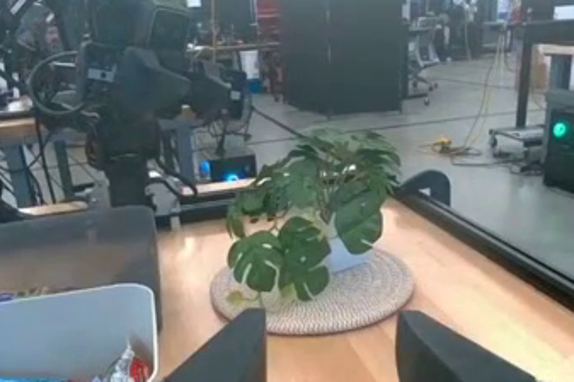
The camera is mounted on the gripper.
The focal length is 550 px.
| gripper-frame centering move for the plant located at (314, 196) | Right 1 cm, then down 7 cm. |
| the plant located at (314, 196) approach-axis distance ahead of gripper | 38 cm. |
